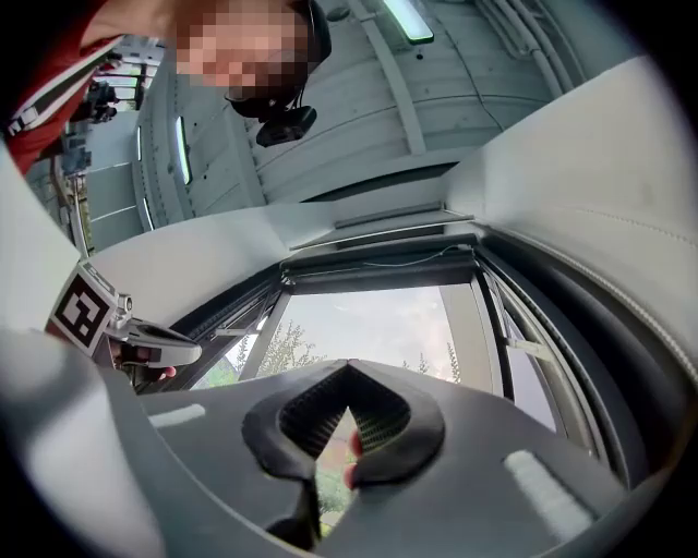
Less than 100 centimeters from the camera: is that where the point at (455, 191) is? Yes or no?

yes

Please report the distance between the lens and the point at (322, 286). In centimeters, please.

58.9 centimeters

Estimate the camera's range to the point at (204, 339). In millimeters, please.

350 millimeters

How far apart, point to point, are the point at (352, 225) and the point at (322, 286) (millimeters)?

712 millimeters

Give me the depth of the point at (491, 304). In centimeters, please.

30.2 centimeters

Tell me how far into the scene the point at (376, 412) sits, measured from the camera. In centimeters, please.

7.3 centimeters

